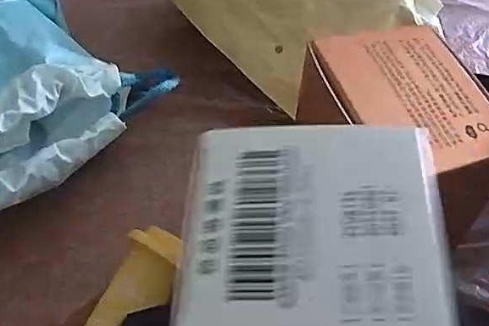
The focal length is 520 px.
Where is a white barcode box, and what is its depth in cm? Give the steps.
Pixel: (314, 287)
Edge pixels: (180, 275), (450, 275)
Apparent span = 450 - 180 = 270 px
Actual span ≈ 4.5 cm
Depth = focal length * actual span / apparent span = 520 * 4.5 / 270 = 8.7 cm
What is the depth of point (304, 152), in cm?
9.8
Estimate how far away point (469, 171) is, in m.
0.13
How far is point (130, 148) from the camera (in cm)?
18.9
